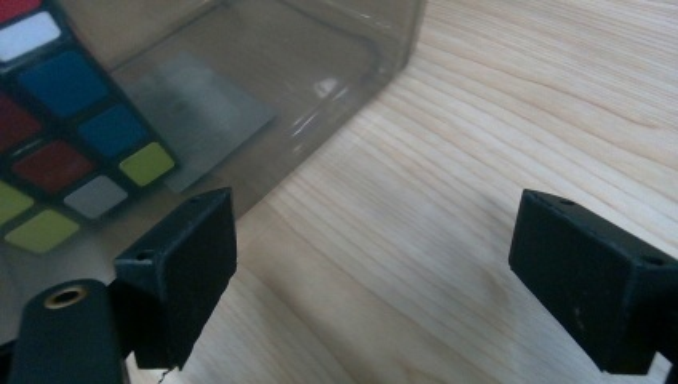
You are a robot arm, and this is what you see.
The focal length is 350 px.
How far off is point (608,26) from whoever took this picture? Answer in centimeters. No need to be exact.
16 centimeters
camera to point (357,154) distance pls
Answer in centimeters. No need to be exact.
14 centimeters
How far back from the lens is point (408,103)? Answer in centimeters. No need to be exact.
15 centimeters
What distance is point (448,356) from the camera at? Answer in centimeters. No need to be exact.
10 centimeters
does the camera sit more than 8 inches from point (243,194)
No
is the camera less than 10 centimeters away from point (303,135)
No
